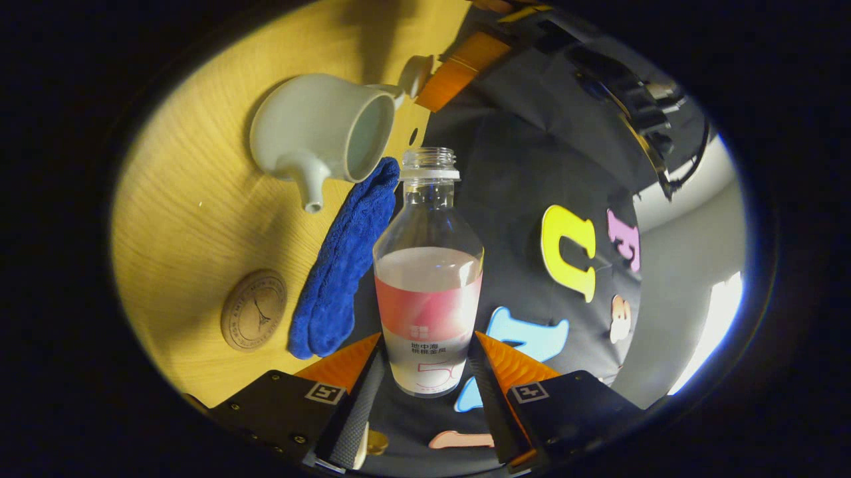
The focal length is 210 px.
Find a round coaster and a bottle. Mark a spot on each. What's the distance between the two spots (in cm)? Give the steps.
Round coaster: at (252, 313), depth ≈ 12.9 cm
Bottle: at (429, 249), depth ≈ 9.0 cm
Offset in the image plane ≈ 16.1 cm
Depth offset = 12.9 − 9.0 = 3.9 cm
Total distance = √(offset in the image plane² + depth offset²) = √(16.1² + 3.9²) = 16.6 cm
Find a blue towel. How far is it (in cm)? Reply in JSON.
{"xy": [323, 316], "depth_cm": 23.5}
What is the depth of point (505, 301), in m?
0.484
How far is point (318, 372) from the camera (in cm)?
7.9
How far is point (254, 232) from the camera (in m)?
0.129
